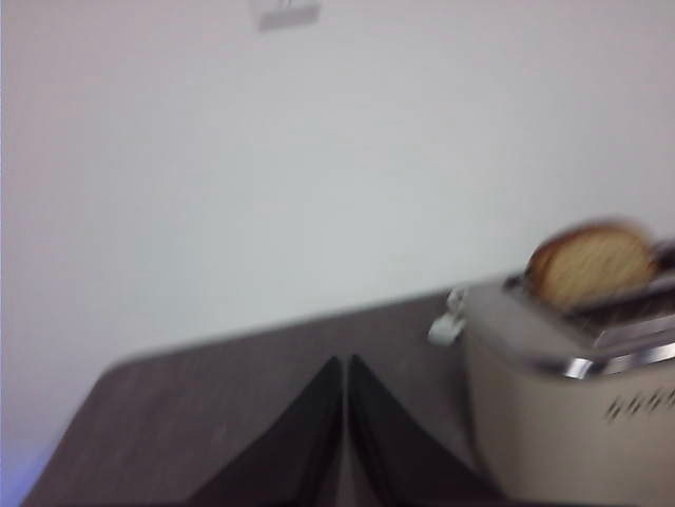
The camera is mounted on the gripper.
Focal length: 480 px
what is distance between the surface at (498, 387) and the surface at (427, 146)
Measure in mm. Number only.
491
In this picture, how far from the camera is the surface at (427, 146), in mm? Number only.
762
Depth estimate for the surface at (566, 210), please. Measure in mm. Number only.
839
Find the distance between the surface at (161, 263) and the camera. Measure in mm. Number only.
748
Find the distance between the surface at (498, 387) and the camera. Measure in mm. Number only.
351
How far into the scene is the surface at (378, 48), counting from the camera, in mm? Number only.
704
